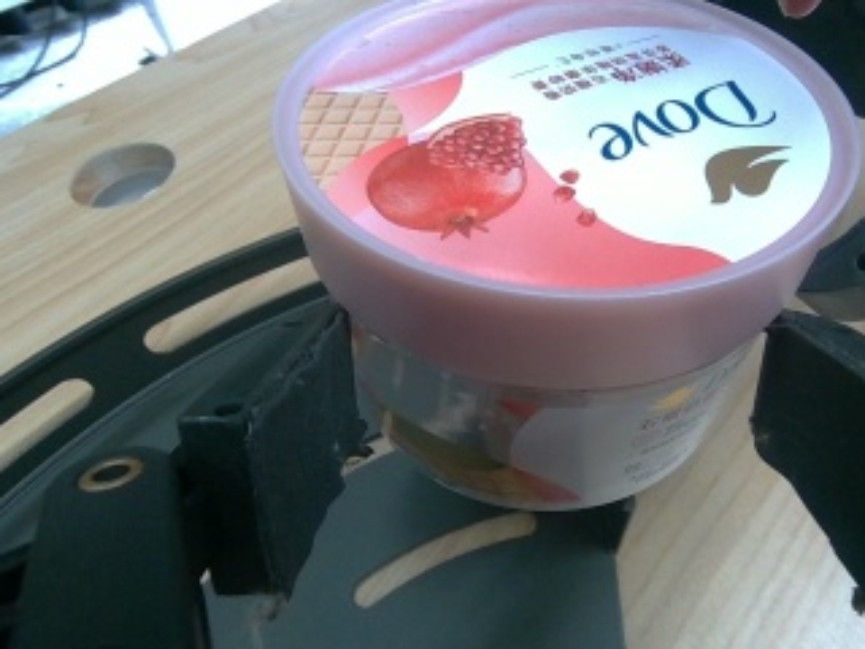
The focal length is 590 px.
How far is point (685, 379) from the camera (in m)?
0.08
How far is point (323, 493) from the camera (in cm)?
8.4
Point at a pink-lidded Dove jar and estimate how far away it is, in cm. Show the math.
Pixel: (571, 163)
Endpoints: (312, 255), (812, 255)
Size in pixels = 812 − 312 = 500 px
Actual size ≈ 6.8 cm
Depth = focal length × actual size ÷ size in pixels = 590 × 6.8 ÷ 500 = 8.0 cm
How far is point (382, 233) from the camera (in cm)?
7.6
